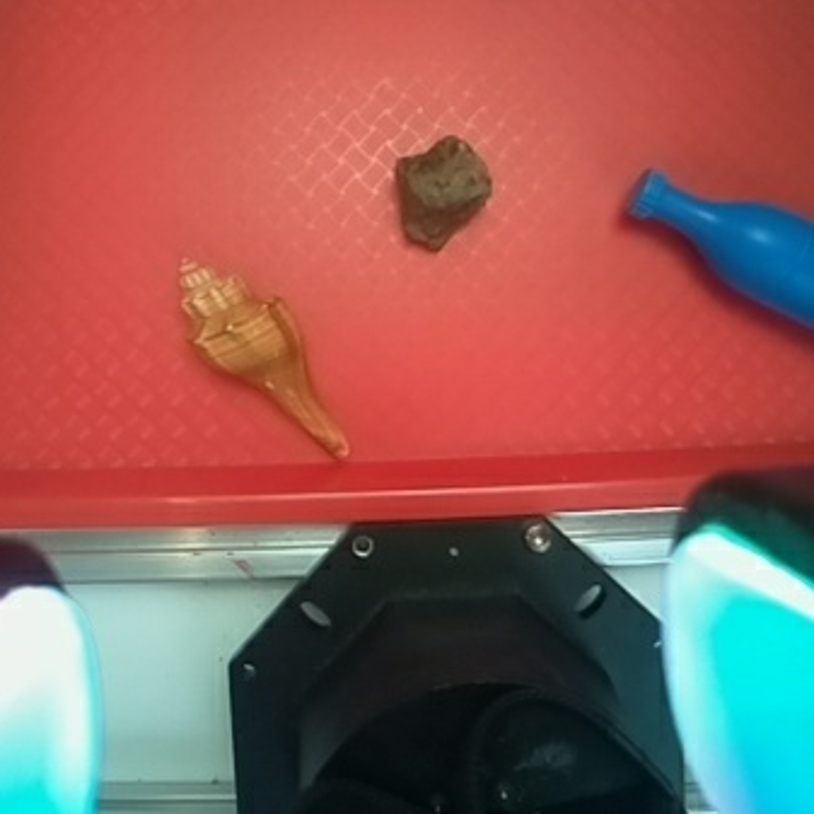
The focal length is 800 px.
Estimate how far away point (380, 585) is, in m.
0.270
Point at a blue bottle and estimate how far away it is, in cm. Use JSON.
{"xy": [788, 269], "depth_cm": 28.1}
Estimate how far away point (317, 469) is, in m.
0.286
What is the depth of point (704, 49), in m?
0.300
